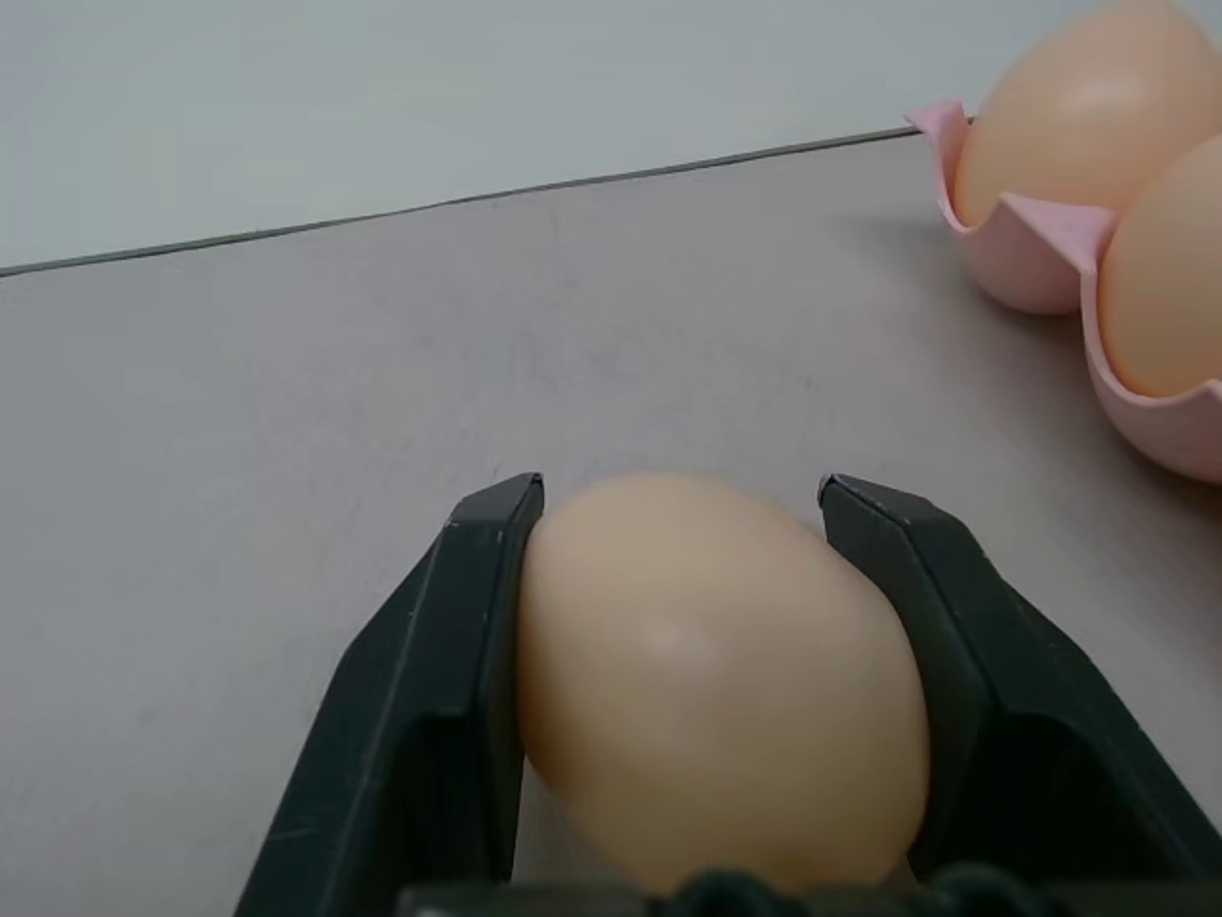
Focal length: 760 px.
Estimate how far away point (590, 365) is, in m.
0.141
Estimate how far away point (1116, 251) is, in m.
0.105
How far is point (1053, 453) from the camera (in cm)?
12.4
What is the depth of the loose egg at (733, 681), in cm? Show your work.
Physical size ≈ 3.8 cm
Opposite edges: (520, 684), (921, 679)
Size in the image = √((921 - 520)² + (684 - 679)²) = 401 px
Distance = focal length · physical size / size in the image = 760 · 3.8 / 401 = 7.2 cm
